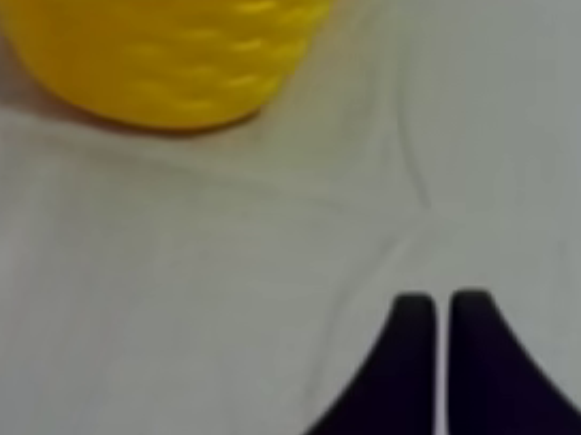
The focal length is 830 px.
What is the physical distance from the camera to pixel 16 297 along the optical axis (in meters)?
0.342

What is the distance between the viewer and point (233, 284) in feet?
1.147

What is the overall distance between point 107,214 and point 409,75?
0.566 ft

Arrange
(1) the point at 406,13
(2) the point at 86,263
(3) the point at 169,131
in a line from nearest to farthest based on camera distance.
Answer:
(2) the point at 86,263 → (3) the point at 169,131 → (1) the point at 406,13

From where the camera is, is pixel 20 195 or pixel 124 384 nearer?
pixel 124 384

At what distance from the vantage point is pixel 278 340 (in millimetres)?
333

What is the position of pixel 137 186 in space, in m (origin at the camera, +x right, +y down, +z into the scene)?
(-0.071, -0.014, 0.380)

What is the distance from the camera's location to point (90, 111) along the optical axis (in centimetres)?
40.3

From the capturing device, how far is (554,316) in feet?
1.117

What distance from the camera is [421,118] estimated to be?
410 mm

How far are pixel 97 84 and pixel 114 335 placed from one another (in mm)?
114

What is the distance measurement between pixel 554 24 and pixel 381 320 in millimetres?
229

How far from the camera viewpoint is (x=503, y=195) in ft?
1.248

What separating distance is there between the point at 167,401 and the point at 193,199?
0.101m

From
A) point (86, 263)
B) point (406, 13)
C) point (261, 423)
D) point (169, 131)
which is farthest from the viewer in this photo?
point (406, 13)

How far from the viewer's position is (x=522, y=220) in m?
0.372

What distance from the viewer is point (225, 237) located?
36.5cm

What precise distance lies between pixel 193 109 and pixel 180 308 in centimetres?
9.4

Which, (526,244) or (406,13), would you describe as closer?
(526,244)

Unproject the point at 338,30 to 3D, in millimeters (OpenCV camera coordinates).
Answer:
(26, -103, 449)

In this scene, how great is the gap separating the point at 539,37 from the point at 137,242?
0.832 ft

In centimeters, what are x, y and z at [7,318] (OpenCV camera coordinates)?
(-12.1, 4.3, 33.6)

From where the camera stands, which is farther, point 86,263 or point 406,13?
point 406,13
